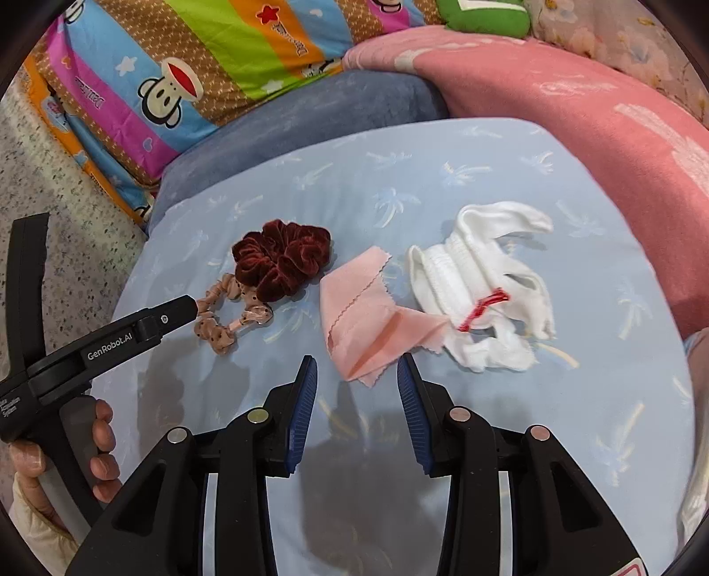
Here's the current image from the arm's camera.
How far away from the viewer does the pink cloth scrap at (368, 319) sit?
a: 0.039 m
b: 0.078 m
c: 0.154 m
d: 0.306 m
c
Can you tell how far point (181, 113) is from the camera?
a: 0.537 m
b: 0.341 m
a
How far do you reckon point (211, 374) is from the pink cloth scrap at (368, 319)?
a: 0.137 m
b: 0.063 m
a
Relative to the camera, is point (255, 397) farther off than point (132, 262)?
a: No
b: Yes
a
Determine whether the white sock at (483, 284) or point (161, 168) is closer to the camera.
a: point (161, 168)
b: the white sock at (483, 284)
b
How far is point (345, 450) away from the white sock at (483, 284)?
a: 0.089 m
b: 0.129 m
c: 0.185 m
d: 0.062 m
b
